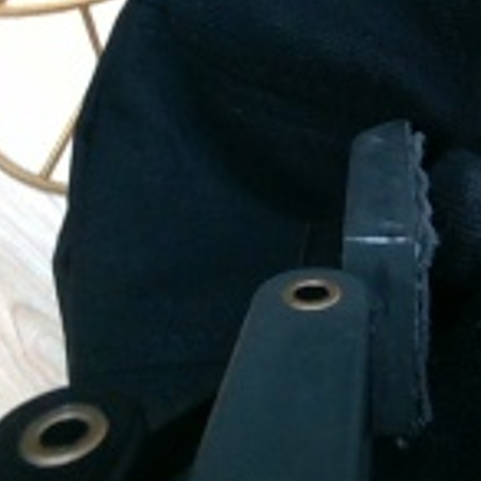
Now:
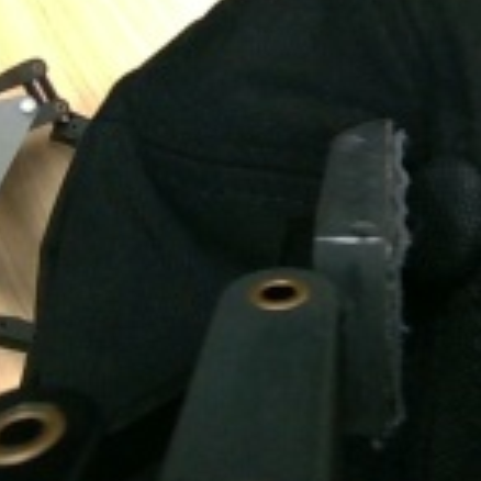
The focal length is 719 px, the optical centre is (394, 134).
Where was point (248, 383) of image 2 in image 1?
on the gripper
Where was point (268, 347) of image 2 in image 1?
on the gripper
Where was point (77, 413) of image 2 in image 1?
on the gripper
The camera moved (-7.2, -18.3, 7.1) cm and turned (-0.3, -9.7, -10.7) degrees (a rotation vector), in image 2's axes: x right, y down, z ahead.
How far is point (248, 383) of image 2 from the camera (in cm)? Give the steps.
Same point in image 1: it moves with the camera, so can't triangulate
Depth ≈ 5.9 cm
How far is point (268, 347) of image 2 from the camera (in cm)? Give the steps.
Same point in image 1: it moves with the camera, so can't triangulate
Depth ≈ 6.3 cm
